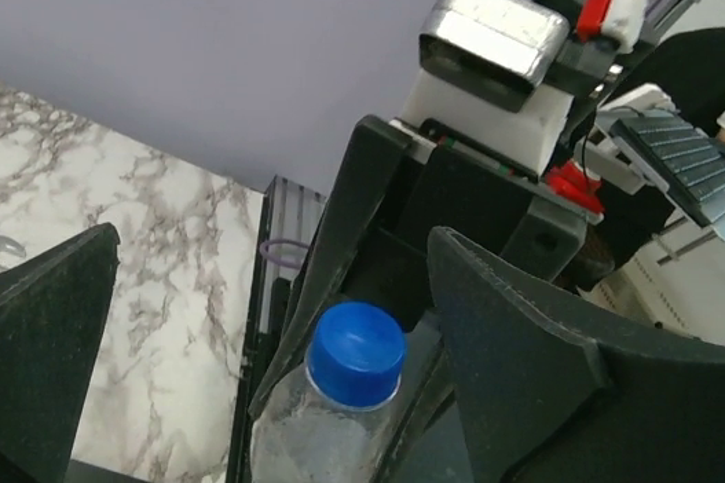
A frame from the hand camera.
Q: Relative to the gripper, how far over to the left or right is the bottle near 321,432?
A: Right: 1.5 centimeters.
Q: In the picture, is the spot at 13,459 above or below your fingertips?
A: Below.
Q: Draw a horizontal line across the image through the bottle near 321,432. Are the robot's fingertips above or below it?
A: Above.
